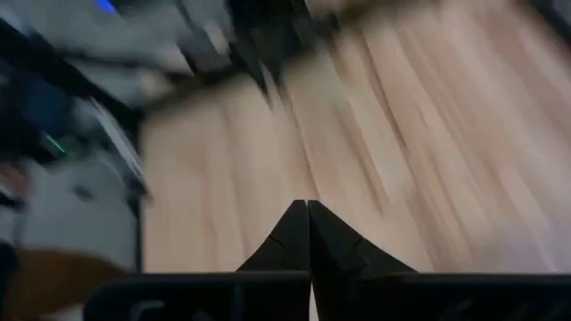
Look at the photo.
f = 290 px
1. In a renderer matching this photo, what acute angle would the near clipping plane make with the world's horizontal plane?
~27 degrees
